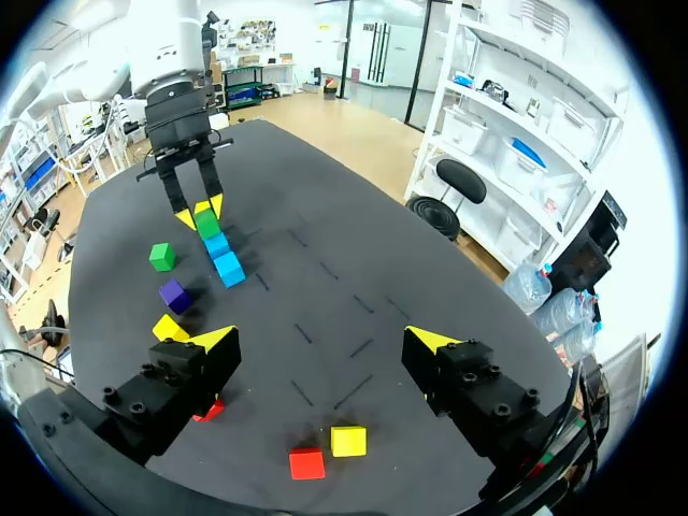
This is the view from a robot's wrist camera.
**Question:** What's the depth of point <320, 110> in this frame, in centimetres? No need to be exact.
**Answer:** 299 centimetres

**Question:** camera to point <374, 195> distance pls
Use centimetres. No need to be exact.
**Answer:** 44 centimetres

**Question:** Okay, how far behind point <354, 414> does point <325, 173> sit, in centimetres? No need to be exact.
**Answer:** 28 centimetres

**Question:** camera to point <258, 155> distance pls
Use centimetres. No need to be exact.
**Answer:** 51 centimetres

